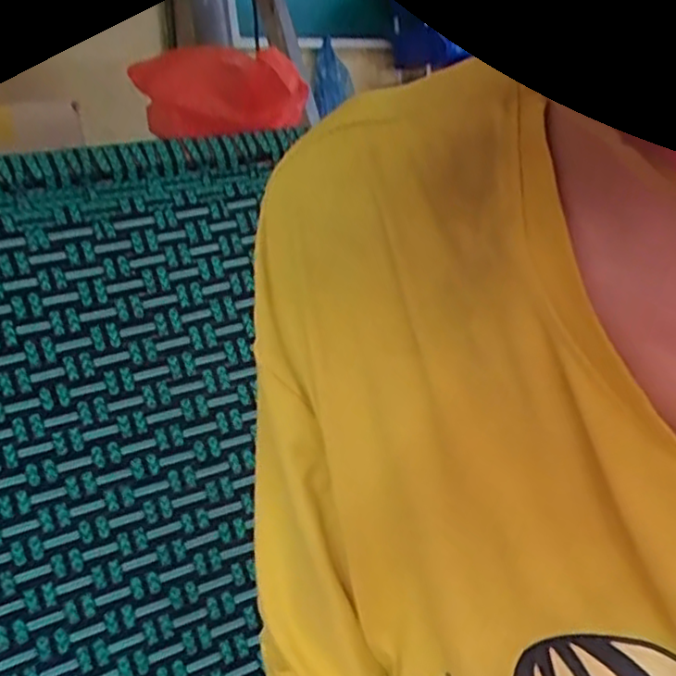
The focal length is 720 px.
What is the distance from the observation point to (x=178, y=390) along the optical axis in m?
0.684

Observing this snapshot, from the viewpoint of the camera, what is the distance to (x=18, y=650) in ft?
1.930

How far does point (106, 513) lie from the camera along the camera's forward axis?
0.636 metres

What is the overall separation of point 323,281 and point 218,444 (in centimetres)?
43.9

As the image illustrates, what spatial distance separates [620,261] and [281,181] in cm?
14.0

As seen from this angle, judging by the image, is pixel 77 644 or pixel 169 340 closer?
pixel 77 644

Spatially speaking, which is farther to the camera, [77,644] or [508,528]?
[77,644]

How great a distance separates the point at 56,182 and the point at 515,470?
560 millimetres

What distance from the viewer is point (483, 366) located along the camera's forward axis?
0.254 m

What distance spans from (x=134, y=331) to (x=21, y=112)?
0.279m

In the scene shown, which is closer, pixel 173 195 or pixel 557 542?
pixel 557 542

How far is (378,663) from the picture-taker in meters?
0.342

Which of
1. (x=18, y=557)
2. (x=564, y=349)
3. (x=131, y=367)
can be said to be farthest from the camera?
(x=131, y=367)

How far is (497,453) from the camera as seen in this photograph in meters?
0.259

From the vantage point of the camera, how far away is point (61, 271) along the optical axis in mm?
663

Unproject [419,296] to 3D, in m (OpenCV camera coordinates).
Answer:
(0.030, -0.015, 0.264)

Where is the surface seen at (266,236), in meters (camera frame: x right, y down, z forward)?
(-0.030, -0.042, 0.297)

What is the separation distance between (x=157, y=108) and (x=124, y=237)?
38.0 centimetres

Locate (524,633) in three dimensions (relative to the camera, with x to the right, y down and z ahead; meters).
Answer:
(0.072, 0.114, 0.276)

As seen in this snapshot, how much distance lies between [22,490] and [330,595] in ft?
1.249

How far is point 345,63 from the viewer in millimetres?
1824

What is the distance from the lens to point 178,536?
655 millimetres

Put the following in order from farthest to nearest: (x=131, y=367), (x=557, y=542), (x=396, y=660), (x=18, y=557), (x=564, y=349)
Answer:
(x=131, y=367)
(x=18, y=557)
(x=396, y=660)
(x=557, y=542)
(x=564, y=349)
